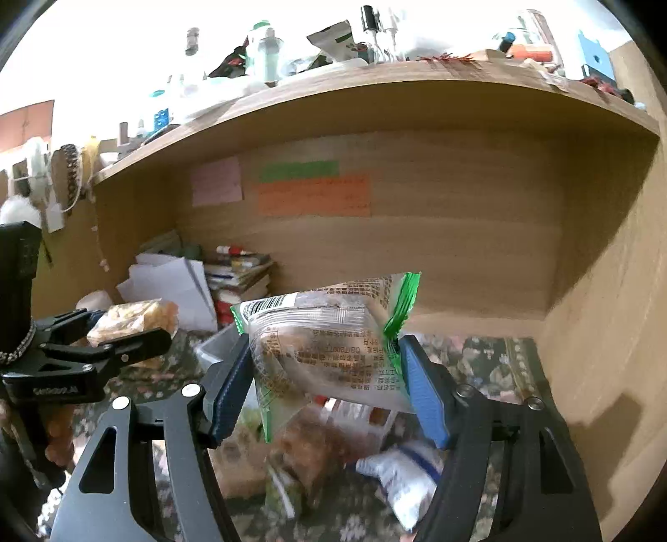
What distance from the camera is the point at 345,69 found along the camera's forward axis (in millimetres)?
128

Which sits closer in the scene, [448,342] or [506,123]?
[506,123]

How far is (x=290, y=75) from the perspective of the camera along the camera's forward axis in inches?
9.62

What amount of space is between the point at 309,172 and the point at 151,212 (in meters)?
0.373

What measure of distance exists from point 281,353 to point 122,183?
53.1cm

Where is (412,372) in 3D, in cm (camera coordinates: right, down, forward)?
(3.3, 3.8, 9.2)

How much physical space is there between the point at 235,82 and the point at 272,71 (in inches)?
5.21

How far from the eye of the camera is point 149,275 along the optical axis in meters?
0.406

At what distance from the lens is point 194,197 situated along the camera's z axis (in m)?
0.489

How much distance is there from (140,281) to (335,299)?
0.482 metres

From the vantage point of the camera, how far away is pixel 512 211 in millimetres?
290

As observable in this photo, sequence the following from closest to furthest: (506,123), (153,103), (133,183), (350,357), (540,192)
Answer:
(350,357) → (506,123) → (540,192) → (153,103) → (133,183)

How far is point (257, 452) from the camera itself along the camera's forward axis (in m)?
0.196

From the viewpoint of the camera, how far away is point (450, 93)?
0.133m

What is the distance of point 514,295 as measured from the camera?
331 mm

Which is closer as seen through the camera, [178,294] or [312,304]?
[312,304]

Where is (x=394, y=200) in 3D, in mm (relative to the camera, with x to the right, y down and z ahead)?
(98, -110, 355)

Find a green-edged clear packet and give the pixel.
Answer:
(334, 350)
